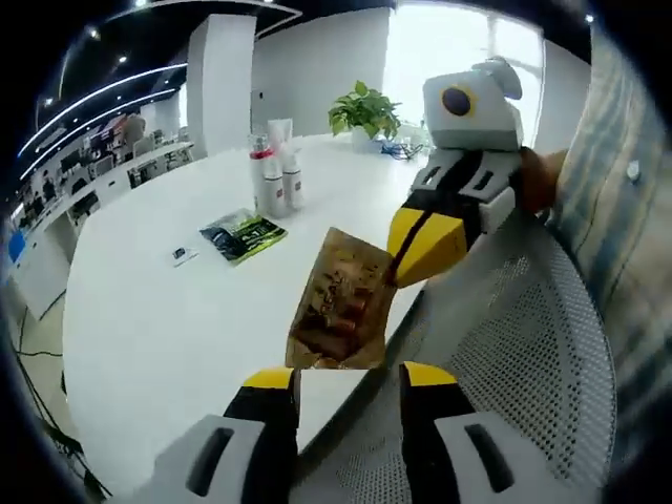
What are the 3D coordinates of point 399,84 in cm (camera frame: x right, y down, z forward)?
(60.2, -203.6, 183.9)

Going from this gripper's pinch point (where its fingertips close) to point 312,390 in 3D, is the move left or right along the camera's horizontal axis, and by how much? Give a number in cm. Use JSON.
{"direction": "left", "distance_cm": 2.9}

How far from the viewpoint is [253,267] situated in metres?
0.302

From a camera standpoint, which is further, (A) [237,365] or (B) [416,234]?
(A) [237,365]

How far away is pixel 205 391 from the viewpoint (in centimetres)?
15.8

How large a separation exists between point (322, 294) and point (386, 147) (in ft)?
3.588

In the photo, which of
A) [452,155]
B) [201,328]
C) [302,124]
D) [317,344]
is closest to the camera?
[317,344]

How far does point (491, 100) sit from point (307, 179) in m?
0.566

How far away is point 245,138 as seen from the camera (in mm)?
2467

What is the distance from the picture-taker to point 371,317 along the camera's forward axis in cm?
10.8

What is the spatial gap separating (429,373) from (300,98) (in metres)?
3.427

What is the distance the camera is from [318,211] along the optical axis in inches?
17.55

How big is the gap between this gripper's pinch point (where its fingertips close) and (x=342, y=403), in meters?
0.091

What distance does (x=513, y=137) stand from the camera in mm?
101

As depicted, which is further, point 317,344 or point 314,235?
point 314,235

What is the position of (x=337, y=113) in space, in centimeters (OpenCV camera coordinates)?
(-4.7, -81.8, 100.2)

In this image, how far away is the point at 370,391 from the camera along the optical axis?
0.187 meters

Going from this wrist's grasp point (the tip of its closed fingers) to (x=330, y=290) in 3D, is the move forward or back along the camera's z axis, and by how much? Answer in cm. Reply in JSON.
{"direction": "back", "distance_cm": 2.1}

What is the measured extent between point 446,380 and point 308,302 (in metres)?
0.073

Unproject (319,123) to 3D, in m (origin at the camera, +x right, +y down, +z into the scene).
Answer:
(-0.358, -1.913, 2.551)

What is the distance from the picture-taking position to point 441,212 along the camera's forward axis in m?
0.118

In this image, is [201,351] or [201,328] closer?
[201,351]

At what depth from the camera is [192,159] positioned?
2.134 meters

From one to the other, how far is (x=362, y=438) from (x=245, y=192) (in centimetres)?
56.2

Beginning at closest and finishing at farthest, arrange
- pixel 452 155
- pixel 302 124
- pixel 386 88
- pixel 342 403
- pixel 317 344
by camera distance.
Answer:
pixel 317 344 < pixel 452 155 < pixel 342 403 < pixel 386 88 < pixel 302 124

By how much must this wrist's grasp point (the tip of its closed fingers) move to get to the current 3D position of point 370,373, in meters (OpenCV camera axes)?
(0.026, 0.058, 0.078)

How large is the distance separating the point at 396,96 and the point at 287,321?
2.688 m
